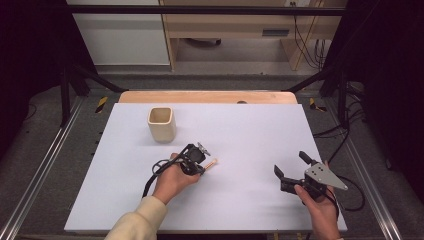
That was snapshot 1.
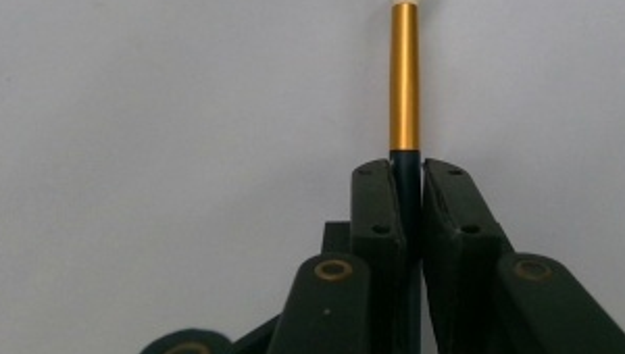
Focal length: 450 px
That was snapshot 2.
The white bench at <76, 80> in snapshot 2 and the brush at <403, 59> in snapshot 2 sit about 9.3 centimeters from each other.
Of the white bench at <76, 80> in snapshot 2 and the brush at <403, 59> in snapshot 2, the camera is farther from the white bench.
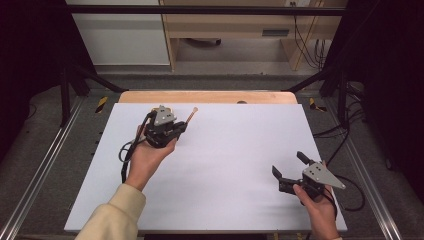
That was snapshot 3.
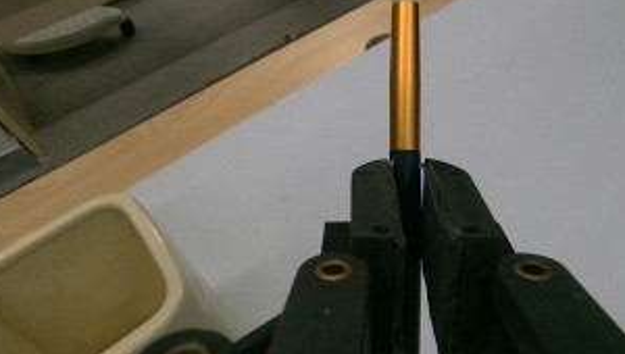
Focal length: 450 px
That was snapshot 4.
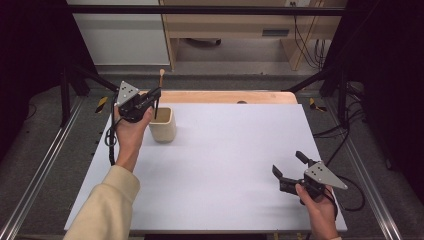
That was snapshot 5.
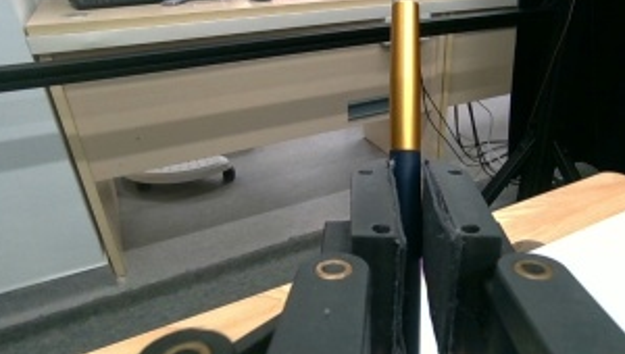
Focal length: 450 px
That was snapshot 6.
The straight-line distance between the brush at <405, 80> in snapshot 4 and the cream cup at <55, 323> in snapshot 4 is 22.2 centimeters.
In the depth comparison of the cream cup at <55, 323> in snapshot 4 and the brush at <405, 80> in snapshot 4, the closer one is the brush.
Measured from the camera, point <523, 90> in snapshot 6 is 139.2 centimeters away.
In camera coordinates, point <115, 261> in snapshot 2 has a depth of 12.5 centimeters.
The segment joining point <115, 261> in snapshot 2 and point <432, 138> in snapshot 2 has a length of 9.0 centimeters.
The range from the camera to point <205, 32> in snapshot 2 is 13.0 centimeters.
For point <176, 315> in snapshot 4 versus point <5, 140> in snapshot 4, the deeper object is point <5, 140> in snapshot 4.
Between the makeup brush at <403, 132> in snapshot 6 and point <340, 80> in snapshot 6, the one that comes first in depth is the makeup brush at <403, 132> in snapshot 6.
